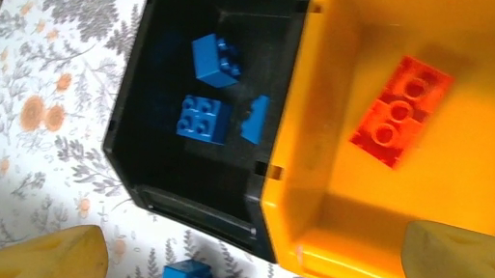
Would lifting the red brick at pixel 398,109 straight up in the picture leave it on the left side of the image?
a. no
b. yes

a.

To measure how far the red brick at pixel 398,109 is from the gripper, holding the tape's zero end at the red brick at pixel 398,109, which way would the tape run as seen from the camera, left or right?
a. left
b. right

a.

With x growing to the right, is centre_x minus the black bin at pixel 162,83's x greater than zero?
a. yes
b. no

a.

